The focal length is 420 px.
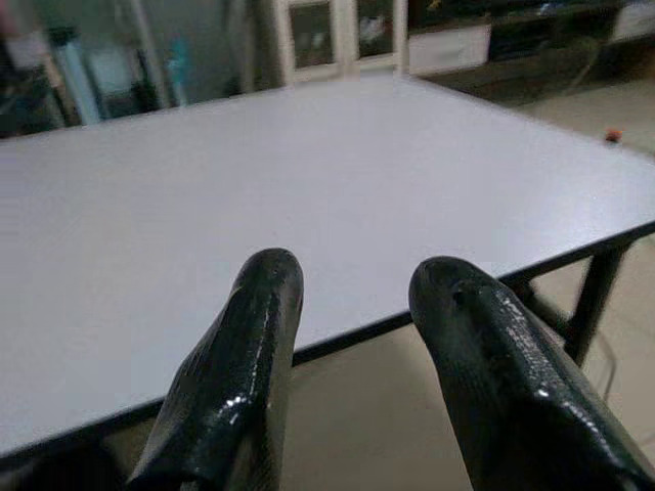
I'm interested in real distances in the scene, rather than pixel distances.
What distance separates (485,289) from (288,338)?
37 millimetres

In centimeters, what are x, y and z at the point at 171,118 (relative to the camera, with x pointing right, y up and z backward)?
(-34.7, 27.3, -91.7)

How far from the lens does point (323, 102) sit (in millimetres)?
875

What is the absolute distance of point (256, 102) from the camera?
0.934 m

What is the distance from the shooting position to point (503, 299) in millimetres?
73

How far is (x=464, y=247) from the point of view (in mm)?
352

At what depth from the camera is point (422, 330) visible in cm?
9.2

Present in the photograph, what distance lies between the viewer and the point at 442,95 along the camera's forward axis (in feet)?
2.672

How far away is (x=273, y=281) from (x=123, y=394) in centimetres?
22.7

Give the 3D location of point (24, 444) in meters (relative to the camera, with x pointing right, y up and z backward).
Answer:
(-0.166, -0.111, -0.227)

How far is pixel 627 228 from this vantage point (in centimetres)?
35.0

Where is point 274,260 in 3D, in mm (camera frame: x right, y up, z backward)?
(-10, -4, -82)

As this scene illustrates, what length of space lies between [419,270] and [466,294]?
0.081 feet

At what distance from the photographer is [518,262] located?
0.328 metres

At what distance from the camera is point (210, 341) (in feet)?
0.223

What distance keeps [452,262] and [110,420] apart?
233mm

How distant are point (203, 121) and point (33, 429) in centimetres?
74.0
